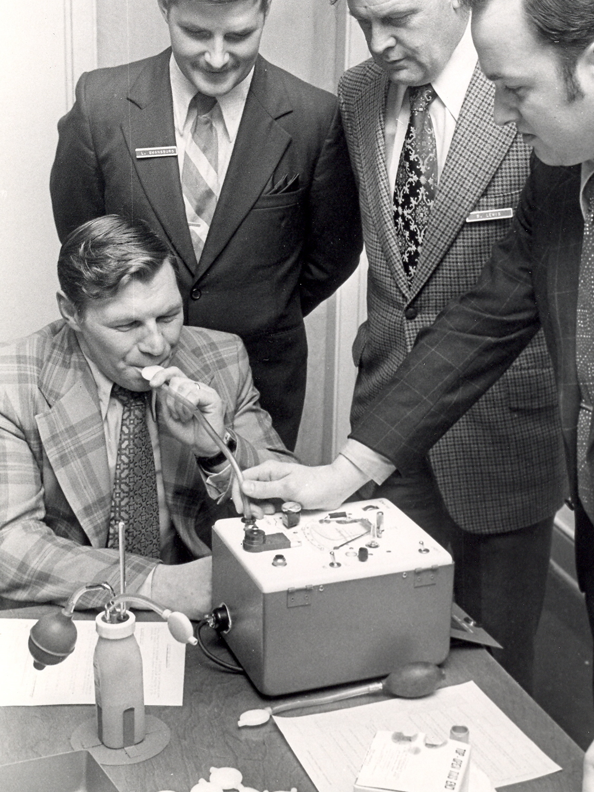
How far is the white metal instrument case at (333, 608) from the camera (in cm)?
152.1
